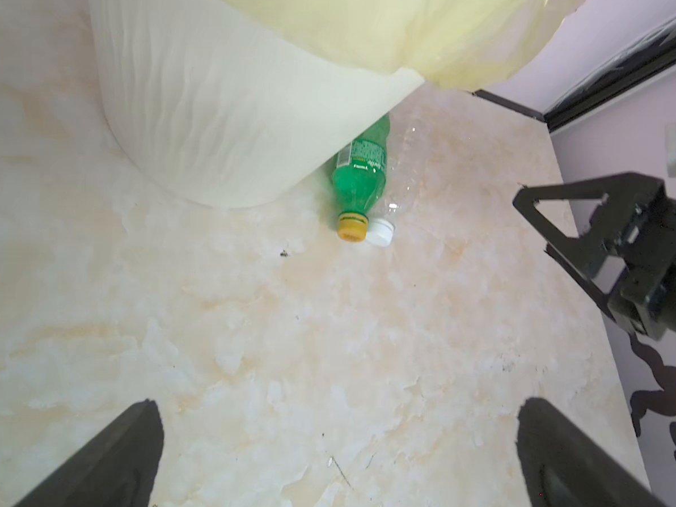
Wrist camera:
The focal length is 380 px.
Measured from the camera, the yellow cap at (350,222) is 39.0 centimeters away.
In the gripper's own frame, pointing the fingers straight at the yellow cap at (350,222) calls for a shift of 1.9 centimeters to the right and 9.9 centimeters down.
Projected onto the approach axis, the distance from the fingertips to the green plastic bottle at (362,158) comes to 32.1 centimeters.
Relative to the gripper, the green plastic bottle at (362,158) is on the right.
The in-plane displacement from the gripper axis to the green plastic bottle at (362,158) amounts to 3.2 centimeters to the right and 4.9 centimeters down.
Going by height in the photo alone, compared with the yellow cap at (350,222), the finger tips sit lower.
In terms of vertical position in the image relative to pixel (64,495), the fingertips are further up.
